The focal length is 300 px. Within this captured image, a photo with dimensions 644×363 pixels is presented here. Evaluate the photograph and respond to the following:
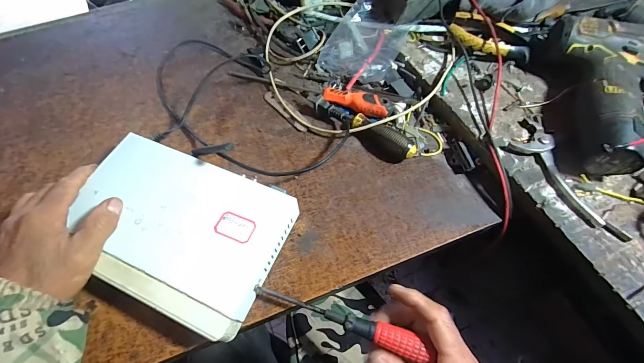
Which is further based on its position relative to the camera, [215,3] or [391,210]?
[215,3]

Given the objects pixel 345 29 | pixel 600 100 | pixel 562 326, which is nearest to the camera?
pixel 600 100

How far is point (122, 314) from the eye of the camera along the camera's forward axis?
297 mm

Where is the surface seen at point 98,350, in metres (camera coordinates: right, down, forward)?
(-0.210, 0.158, 0.282)

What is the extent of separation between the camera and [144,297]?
10.54 inches

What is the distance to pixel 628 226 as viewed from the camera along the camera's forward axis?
0.928 ft

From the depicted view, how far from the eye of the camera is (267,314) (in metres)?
0.291

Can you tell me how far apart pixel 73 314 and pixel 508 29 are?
22.53 inches

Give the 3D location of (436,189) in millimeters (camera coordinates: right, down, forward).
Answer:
(134, 10, 351)

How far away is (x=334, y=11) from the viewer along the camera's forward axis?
0.508 meters

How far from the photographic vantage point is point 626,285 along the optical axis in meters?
0.258

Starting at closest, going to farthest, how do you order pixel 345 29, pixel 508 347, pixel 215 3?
1. pixel 345 29
2. pixel 215 3
3. pixel 508 347

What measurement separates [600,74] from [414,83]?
19.2 cm

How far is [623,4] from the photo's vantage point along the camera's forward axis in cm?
42.7

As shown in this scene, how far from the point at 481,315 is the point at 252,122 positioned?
102.7cm

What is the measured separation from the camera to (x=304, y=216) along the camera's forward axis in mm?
339

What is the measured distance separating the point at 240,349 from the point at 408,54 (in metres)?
0.575

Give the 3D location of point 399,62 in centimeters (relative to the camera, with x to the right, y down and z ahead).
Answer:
(11.0, -16.7, 42.5)

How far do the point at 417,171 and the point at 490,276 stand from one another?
0.819 m

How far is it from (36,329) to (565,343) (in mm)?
1121

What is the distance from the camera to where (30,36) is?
1.708 ft

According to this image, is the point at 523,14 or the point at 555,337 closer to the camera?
the point at 523,14

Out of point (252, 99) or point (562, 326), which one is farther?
point (562, 326)
